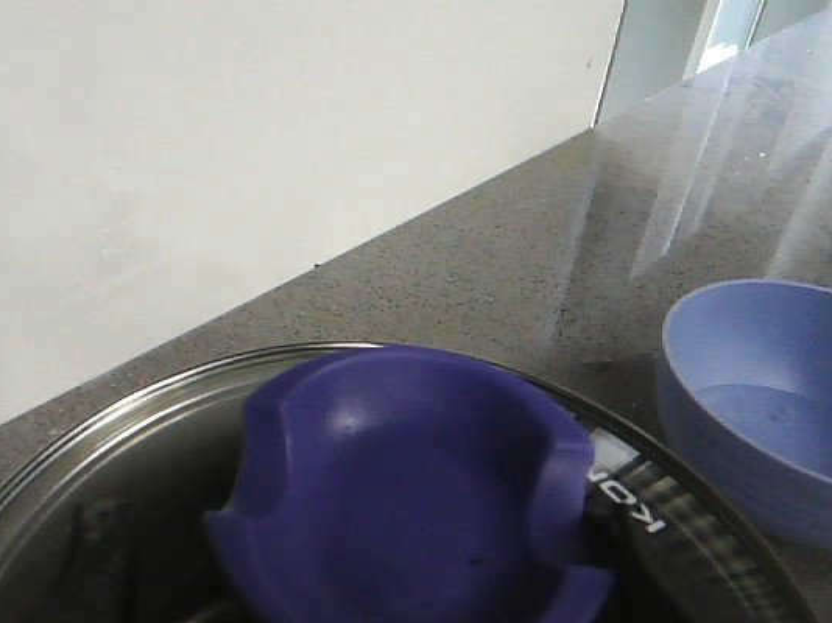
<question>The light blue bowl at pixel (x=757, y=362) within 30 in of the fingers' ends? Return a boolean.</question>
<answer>true</answer>
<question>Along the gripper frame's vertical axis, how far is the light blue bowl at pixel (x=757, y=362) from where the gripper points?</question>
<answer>down by 2.9 in</answer>
